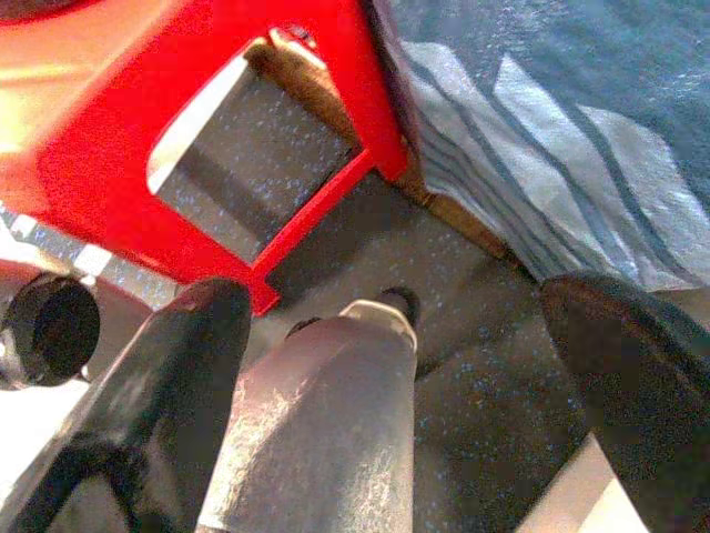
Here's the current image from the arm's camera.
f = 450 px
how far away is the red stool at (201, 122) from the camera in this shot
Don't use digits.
Sixty-eight centimetres.
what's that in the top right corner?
It's a piece of blue fabric with white and dark stripes.
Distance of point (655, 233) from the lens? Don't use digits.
Twenty-seven centimetres.
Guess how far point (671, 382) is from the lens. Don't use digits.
Six centimetres.
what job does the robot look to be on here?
unclear, maybe handling striped fabric
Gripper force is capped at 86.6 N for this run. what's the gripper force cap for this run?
The gripper force cap is 86.6 N.
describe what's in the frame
A wrist view looks down past dark gripper fingers and a metallic cylinder at a speckled dark floor, with red plastic furniture on the left and blue and white striped fabric on the right.
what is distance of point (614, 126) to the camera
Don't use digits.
Twenty-three centimetres.
